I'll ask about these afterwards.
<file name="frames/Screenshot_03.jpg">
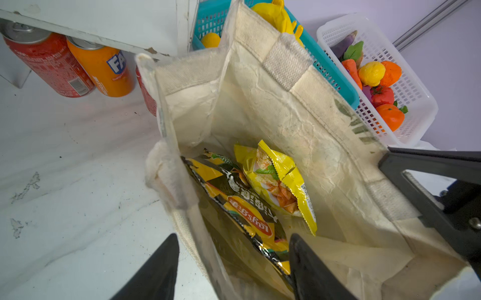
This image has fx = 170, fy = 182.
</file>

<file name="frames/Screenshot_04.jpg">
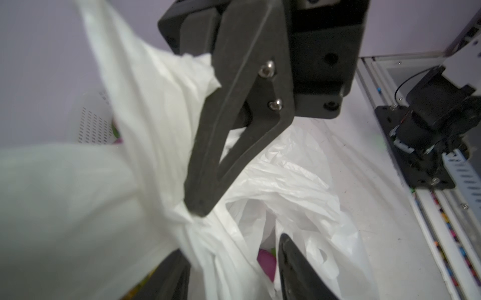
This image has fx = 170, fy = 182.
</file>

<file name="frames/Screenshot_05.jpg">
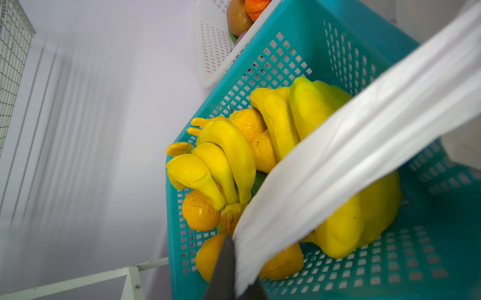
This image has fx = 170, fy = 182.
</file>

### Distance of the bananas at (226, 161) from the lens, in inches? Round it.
about 7 inches

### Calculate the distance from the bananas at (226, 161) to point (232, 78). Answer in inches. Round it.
about 5 inches

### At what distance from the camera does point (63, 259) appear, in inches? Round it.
about 11 inches

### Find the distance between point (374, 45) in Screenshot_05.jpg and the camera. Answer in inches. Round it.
about 5 inches

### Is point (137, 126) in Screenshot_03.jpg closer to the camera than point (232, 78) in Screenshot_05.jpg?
no

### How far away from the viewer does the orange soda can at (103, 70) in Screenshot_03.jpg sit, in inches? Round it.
about 10 inches

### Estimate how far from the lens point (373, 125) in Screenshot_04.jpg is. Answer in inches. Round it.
about 16 inches

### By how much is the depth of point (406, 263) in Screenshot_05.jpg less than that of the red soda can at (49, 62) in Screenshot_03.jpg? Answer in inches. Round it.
5 inches

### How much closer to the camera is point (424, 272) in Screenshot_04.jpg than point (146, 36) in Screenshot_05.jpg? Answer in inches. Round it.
4 inches

